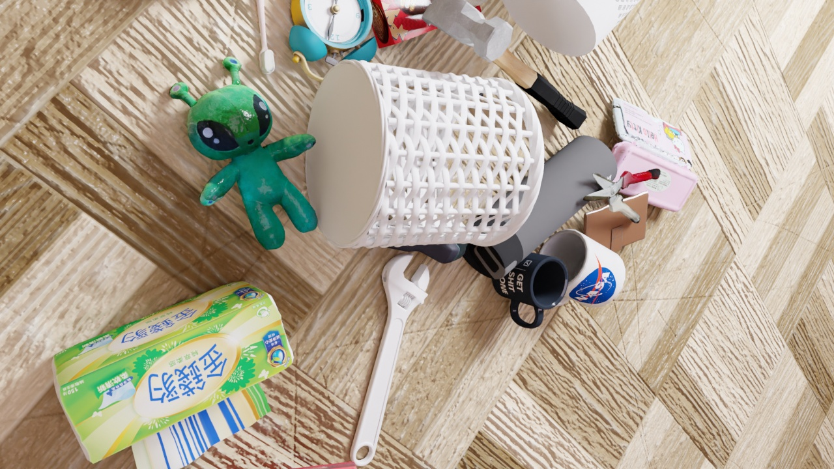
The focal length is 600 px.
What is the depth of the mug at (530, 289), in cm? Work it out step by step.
Edges: (509, 309), (567, 271)
Physical size ≈ 9.5 cm
Size in the image = √((567 - 509)² + (309 - 271)²) = 69 px
Depth = focal length × physical size / size in the image = 600 × 9.5 / 69 = 82.6 cm
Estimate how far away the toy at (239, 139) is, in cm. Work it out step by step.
Edges: (226, 57), (313, 231)
Physical size ≈ 19.5 cm
Size in the image = √((313 - 226)² + (231 - 57)²) = 195 px
Depth = focal length × physical size / size in the image = 600 × 19.5 / 195 = 60.0 cm
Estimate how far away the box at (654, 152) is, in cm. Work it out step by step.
Edges: (614, 99), (680, 209)
Physical size ≈ 20.5 cm
Size in the image = √((680 - 614)² + (209 - 99)²) = 128 px
Depth = focal length × physical size / size in the image = 600 × 20.5 / 128 = 96.1 cm
